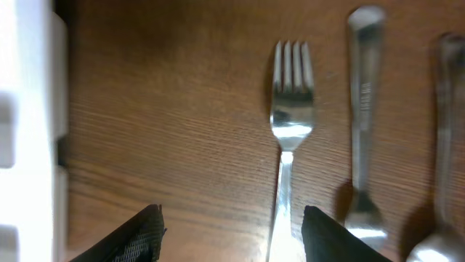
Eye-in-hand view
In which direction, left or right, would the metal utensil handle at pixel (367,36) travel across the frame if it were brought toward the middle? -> left
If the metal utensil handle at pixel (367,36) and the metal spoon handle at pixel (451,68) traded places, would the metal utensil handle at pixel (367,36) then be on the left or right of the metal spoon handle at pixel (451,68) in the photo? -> right
